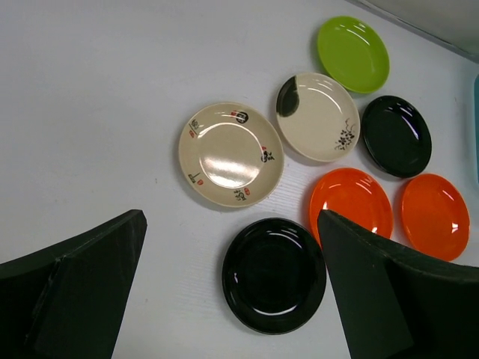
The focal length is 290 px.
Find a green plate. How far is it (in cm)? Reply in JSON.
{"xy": [353, 52], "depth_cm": 52.3}
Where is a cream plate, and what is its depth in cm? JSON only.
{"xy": [316, 111], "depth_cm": 47.7}
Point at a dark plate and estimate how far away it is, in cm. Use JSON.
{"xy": [397, 134], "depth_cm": 51.1}
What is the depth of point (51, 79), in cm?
36.6
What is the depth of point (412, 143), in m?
0.517
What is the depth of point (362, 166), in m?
0.483
